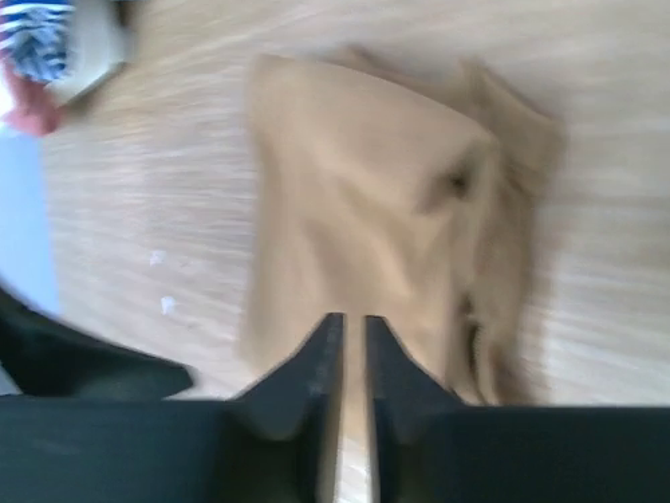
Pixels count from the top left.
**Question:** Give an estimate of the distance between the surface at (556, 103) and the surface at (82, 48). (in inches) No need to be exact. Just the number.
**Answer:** 14

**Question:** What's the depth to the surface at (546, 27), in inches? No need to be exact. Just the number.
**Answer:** 7

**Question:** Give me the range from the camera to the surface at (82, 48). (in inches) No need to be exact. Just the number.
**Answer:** 16

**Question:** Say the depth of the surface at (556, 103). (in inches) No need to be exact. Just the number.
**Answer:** 7

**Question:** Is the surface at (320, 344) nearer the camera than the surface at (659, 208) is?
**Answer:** yes

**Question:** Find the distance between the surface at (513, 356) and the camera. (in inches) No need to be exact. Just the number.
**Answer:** 8

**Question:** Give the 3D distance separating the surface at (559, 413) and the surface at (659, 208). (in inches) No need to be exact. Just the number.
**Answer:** 6

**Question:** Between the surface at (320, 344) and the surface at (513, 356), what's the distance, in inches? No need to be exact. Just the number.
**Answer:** 5

